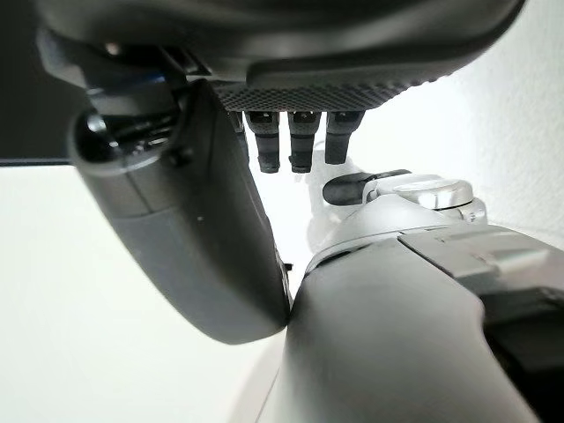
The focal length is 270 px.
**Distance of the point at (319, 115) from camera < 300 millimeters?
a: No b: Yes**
b

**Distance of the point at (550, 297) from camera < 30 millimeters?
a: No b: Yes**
a

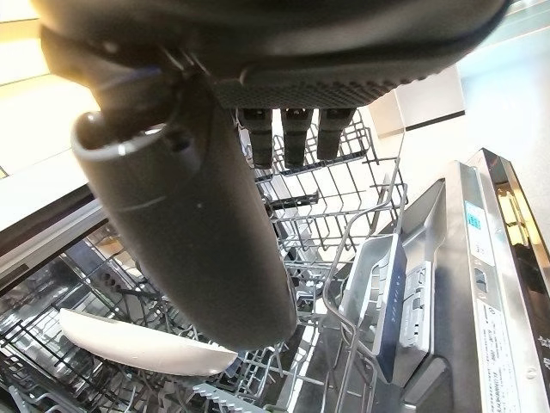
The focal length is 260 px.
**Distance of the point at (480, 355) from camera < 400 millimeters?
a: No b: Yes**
b

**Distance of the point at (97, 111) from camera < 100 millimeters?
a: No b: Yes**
b

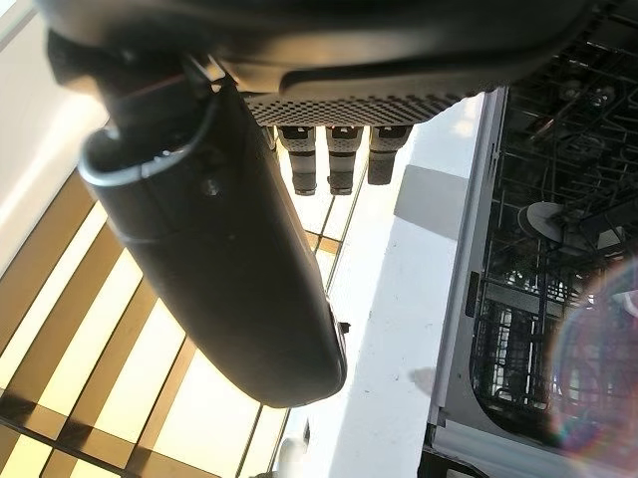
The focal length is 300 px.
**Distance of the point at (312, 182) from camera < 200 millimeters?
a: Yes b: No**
a

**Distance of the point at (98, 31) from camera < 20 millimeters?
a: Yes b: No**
b

